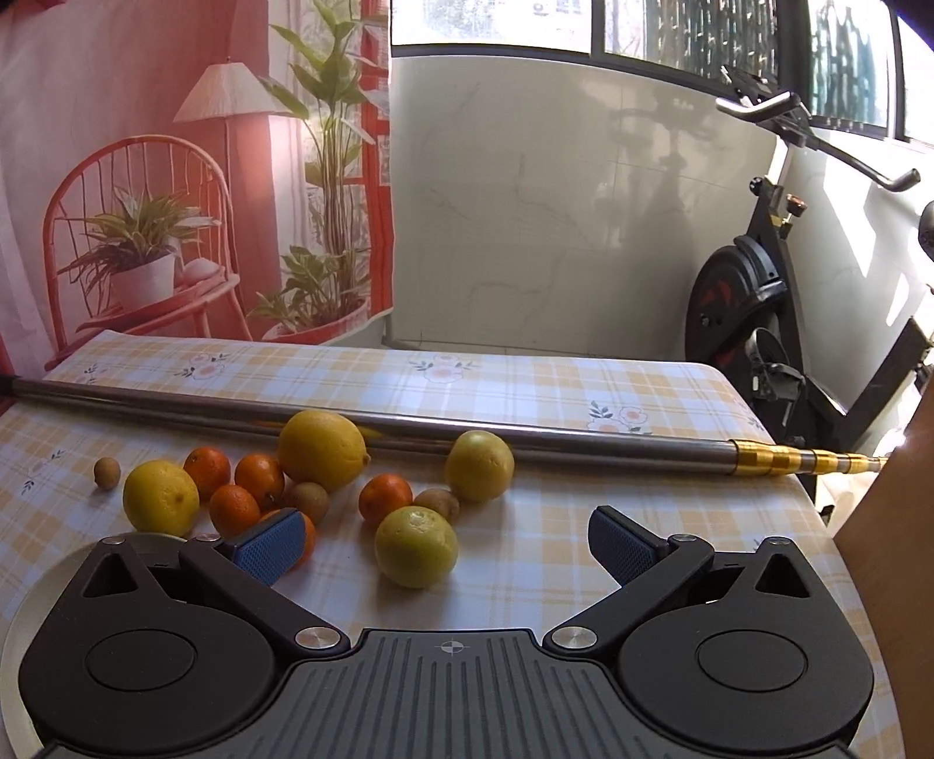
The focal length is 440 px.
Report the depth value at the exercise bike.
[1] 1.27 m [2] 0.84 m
[2] 0.84 m
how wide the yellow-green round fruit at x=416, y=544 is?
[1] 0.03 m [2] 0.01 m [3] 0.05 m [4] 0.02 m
[3] 0.05 m
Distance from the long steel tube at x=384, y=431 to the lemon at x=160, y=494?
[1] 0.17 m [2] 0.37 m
[1] 0.17 m
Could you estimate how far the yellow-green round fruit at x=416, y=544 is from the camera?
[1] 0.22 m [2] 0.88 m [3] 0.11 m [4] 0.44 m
[1] 0.22 m
